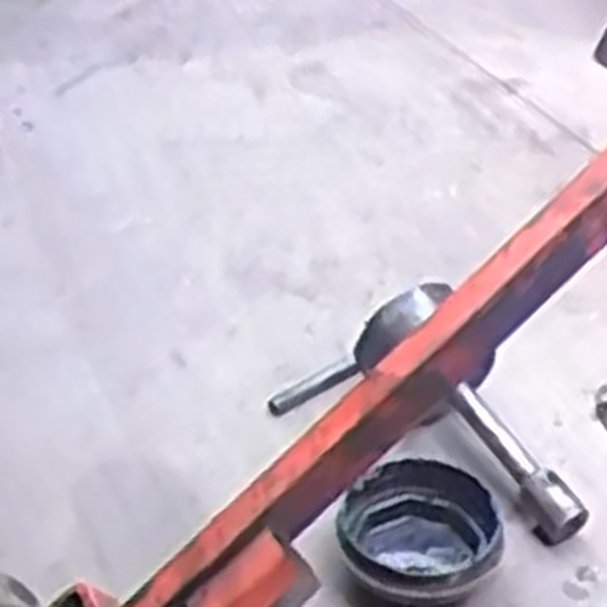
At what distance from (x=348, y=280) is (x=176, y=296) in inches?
8.91

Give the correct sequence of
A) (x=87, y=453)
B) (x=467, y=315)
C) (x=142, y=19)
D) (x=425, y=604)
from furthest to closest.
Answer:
(x=142, y=19)
(x=87, y=453)
(x=425, y=604)
(x=467, y=315)

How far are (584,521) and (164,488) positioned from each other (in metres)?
0.445

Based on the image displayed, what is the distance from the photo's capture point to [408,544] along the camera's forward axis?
4.115ft

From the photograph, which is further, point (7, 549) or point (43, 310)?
point (43, 310)

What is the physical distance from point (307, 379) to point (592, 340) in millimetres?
406

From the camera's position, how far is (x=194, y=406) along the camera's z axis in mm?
1428

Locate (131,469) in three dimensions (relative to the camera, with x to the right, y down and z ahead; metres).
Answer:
(-0.185, 0.179, 1.344)

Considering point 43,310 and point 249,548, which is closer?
point 249,548

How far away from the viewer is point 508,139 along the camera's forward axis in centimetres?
197.0

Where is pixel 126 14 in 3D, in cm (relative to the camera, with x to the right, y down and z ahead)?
(-33.1, -54.1, 228.7)

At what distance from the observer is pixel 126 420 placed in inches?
55.37

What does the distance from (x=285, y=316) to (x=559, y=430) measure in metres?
0.390

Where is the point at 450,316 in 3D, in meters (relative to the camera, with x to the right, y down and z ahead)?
(0.106, 0.010, 0.877)

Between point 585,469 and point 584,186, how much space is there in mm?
537

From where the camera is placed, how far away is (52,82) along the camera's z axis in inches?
83.41

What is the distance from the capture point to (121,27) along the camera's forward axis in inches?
87.87

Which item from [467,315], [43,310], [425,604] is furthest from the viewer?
[43,310]

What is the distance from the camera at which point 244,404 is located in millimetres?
1423

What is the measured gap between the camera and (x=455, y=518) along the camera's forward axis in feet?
4.118

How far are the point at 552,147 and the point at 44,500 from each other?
104.7cm

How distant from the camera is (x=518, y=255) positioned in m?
0.880

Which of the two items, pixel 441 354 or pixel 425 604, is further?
pixel 425 604
